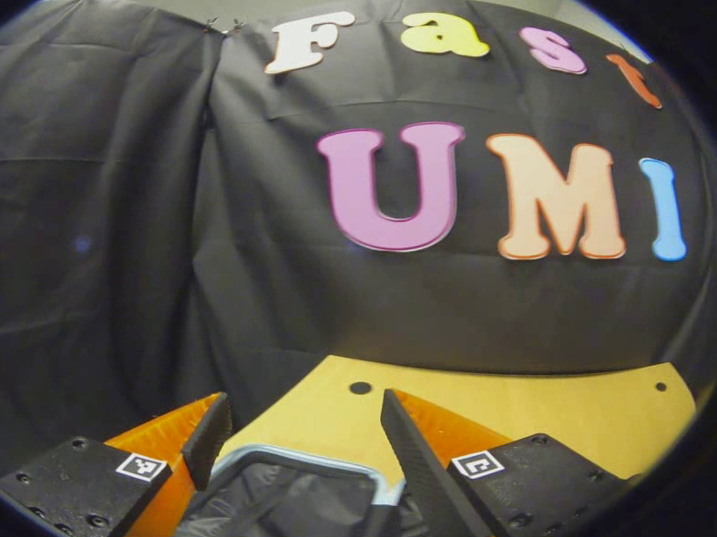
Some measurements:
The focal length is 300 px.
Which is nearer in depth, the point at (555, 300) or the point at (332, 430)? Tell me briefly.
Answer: the point at (332, 430)
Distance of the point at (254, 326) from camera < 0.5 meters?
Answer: No.
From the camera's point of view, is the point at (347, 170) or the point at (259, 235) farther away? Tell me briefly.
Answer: the point at (259, 235)
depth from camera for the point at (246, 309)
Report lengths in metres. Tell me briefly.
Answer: It's about 0.77 meters away.
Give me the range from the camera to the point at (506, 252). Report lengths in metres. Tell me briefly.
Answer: Looks like 0.56 meters.
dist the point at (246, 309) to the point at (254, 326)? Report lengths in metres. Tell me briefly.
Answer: They're about 0.06 meters apart.
